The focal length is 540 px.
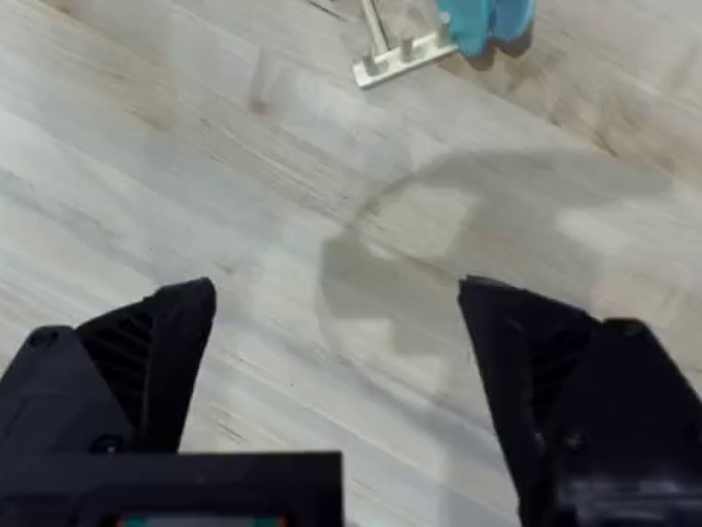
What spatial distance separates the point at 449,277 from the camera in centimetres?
40.8

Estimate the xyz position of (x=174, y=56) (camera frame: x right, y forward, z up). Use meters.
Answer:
(-0.136, 0.406, 0.160)

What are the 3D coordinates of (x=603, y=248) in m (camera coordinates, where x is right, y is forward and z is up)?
(0.181, 0.391, 0.011)

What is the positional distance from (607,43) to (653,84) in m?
0.042

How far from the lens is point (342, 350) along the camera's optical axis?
42.8cm

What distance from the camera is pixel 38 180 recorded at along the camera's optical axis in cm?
43.7

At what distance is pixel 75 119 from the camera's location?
424 mm

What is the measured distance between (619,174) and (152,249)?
35.9 cm

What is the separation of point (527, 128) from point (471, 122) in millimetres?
39

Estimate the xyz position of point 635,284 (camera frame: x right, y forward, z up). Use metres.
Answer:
(0.205, 0.393, -0.015)

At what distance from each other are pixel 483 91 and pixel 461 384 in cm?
22.0

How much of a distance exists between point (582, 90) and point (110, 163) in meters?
0.362

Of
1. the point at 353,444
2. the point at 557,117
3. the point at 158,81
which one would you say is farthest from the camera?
the point at 353,444

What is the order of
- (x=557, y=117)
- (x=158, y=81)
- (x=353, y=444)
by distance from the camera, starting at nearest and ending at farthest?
1. (x=557, y=117)
2. (x=158, y=81)
3. (x=353, y=444)

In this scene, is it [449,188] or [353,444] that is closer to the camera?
[449,188]

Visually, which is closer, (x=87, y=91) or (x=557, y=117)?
(x=557, y=117)

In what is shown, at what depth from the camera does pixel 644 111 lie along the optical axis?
0.373 metres

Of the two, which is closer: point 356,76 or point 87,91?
point 356,76

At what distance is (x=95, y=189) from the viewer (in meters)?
0.432

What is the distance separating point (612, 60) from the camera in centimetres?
37.1

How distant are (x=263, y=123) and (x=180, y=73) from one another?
7.6 cm

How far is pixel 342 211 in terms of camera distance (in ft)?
1.345

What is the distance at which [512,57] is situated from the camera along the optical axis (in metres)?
0.378
